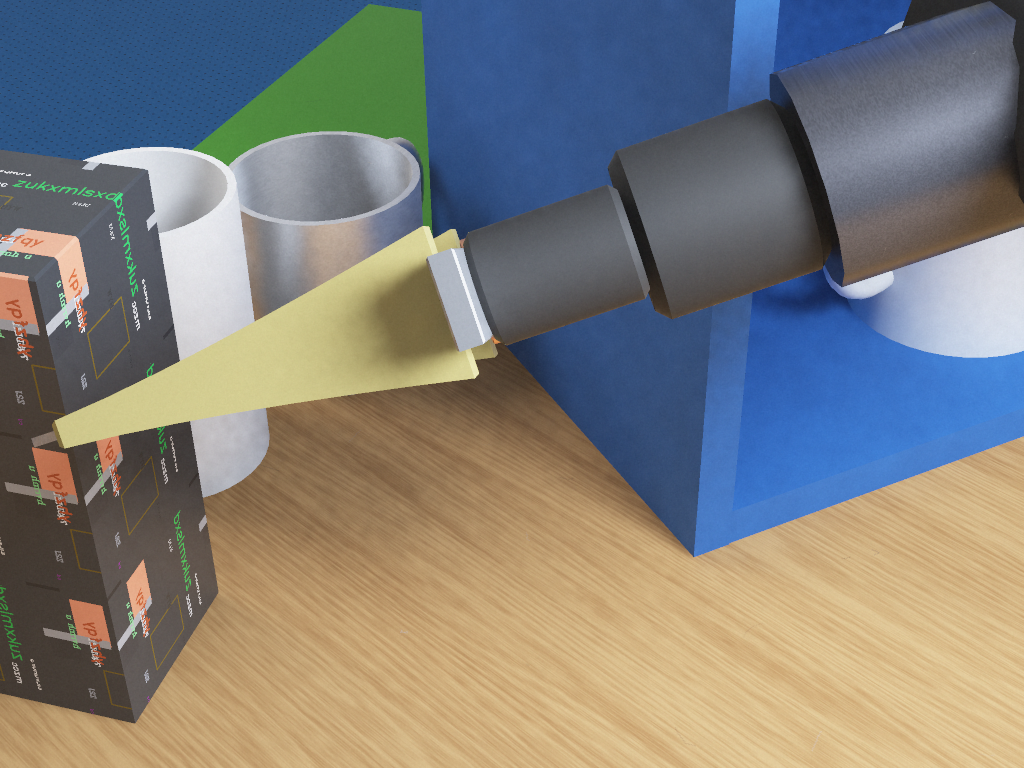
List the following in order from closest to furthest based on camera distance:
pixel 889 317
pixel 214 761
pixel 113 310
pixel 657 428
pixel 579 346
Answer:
pixel 113 310 < pixel 214 761 < pixel 657 428 < pixel 579 346 < pixel 889 317

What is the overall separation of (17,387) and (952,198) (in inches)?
9.70

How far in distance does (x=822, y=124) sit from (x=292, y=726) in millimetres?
266

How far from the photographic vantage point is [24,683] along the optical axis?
1.619 ft

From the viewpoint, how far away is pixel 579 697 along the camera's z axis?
0.497 metres

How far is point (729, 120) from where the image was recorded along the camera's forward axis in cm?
34.2

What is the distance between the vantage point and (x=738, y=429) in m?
0.524

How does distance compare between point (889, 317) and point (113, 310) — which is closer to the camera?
point (113, 310)

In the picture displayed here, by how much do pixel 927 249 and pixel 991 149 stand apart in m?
0.027

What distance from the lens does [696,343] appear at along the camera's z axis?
504mm

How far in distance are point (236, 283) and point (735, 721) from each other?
8.99 inches

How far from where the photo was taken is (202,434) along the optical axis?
1.853 ft

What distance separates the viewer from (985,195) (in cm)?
32.9

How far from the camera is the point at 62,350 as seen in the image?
41.1 cm

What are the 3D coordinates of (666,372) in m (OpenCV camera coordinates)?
(0.053, -0.004, 0.529)

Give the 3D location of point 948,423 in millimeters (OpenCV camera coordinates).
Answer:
(165, 15, 586)

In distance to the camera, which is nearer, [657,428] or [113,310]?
[113,310]

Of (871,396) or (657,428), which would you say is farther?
(871,396)

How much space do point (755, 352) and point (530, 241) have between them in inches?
12.60

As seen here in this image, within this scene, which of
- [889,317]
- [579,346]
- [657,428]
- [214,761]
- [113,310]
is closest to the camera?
[113,310]

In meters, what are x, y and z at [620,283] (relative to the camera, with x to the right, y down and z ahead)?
(0.022, -0.021, 0.321)

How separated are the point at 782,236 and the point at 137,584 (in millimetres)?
242

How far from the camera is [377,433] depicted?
2.005 feet
